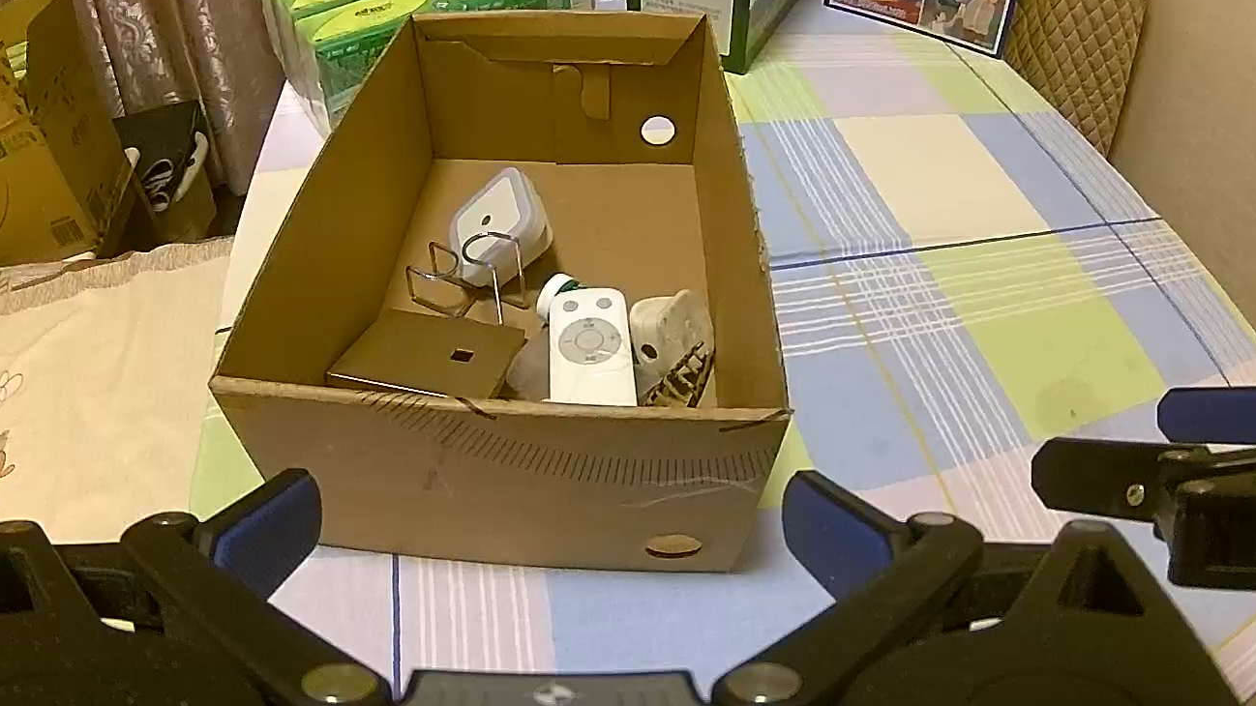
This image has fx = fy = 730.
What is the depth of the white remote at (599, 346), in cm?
36.5
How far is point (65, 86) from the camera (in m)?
0.93
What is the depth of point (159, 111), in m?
1.54
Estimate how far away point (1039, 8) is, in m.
0.76
